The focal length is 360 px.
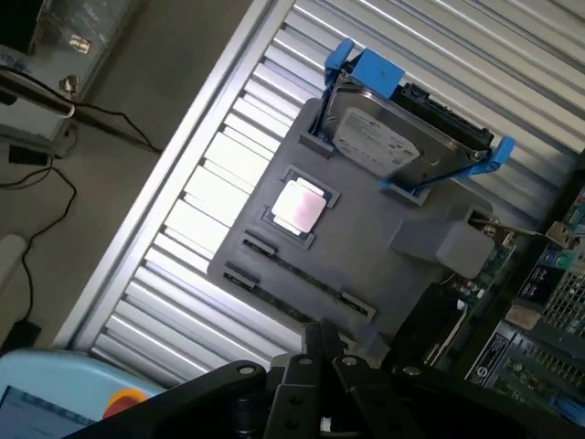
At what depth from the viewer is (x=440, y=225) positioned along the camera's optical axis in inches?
9.89

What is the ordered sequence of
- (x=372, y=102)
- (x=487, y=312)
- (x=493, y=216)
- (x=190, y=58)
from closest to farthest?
(x=372, y=102) < (x=493, y=216) < (x=487, y=312) < (x=190, y=58)

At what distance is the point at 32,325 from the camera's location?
3.982 feet

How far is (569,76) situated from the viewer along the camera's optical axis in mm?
365

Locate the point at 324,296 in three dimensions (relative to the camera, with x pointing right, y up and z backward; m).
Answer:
(0.033, -0.072, -0.356)

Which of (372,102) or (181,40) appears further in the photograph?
(181,40)

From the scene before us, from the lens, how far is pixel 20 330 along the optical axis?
1.215 metres

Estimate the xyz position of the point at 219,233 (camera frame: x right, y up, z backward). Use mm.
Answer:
(-73, -10, -364)

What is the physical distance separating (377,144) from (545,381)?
0.234m

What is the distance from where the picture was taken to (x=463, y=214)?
32.5cm

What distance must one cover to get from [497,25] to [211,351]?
446 mm

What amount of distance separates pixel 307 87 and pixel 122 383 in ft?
1.097

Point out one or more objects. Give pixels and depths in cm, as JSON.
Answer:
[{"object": "square silver processor chip", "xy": [301, 205], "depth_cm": 34.2}, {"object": "grey moulded holder", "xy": [383, 239], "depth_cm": 35.6}]

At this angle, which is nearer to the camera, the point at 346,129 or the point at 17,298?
the point at 346,129

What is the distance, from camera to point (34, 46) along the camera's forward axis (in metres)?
1.053

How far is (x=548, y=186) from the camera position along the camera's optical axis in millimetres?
365

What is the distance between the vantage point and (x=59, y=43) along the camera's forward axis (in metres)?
1.058

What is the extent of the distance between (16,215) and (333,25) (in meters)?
1.317
